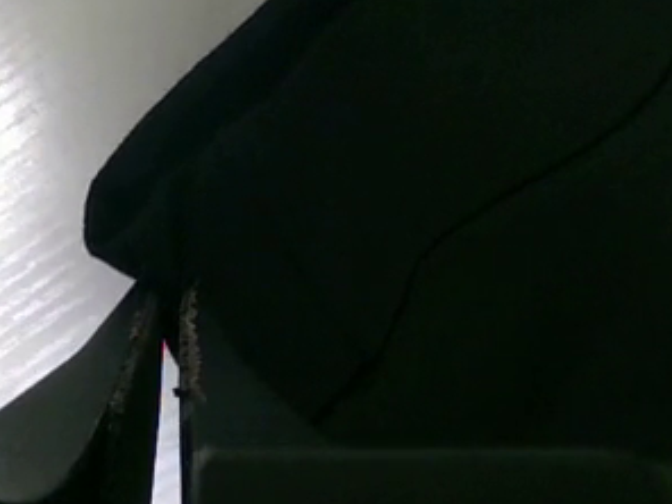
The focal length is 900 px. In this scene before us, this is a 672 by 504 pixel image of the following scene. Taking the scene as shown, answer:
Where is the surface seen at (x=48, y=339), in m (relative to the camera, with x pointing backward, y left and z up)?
(-0.198, 0.065, -0.020)

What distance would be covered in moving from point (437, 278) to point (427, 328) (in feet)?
0.036

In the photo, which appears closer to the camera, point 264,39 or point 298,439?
point 298,439

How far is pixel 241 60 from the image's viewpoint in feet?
0.568

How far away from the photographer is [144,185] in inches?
6.88

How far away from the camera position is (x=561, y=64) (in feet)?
0.580

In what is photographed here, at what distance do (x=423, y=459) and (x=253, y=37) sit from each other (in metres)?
0.147

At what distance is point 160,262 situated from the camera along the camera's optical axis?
0.175m

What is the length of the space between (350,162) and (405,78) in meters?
0.019

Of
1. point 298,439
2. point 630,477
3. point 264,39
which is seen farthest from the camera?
point 264,39

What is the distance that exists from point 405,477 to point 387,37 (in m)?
0.145

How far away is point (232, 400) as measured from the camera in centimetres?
9.3

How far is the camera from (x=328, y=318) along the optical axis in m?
0.188

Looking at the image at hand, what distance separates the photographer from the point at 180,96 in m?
0.177

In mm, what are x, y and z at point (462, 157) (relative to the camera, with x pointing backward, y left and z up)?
(-181, -24, 19)

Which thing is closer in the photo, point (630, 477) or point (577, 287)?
point (630, 477)

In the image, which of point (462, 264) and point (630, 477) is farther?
point (462, 264)

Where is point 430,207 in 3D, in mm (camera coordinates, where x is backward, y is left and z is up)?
(-184, -18, 9)

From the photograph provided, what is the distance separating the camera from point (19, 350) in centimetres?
19.7

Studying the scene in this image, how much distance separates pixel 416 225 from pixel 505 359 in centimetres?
3.5

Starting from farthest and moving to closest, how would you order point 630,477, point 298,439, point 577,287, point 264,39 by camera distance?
point 577,287 > point 264,39 > point 298,439 > point 630,477

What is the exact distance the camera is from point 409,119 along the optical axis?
177mm

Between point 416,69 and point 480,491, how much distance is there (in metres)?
0.145
